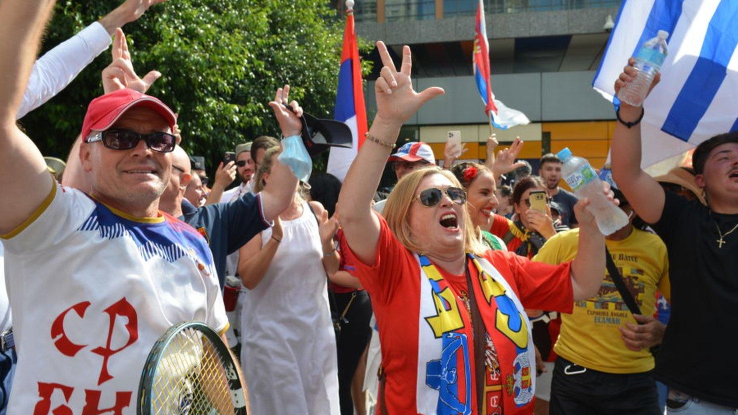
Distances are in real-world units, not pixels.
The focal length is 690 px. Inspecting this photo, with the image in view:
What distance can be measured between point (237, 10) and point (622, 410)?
1285cm

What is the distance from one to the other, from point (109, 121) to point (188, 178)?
4.79 ft

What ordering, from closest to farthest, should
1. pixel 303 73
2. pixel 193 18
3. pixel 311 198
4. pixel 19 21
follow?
1. pixel 19 21
2. pixel 311 198
3. pixel 193 18
4. pixel 303 73

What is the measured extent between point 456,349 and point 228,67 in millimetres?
10718

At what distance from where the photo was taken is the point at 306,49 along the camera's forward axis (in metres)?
19.5

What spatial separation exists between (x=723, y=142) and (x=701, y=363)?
1020 mm

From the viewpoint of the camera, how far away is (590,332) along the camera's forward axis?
393 cm

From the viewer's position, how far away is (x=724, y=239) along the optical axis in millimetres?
3050

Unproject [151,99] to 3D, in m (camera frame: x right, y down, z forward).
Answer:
(-0.69, -0.34, 2.21)

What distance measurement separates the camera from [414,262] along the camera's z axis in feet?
9.31

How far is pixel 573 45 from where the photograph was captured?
28767mm

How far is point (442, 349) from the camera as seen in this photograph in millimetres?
2616

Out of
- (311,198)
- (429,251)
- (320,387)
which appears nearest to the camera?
(429,251)

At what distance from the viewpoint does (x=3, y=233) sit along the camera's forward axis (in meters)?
1.86

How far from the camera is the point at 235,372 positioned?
191 cm

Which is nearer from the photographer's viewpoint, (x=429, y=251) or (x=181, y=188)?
(x=429, y=251)

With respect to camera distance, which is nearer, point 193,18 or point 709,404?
point 709,404

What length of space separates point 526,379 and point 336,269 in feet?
6.50

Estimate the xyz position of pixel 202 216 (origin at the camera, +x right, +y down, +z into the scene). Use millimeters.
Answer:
(-746, 42, 3100)

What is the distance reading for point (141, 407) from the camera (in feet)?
5.04

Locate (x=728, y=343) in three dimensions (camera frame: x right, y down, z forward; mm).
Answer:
(1542, 582, 2980)

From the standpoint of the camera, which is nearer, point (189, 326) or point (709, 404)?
point (189, 326)

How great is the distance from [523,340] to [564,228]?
2.89 m
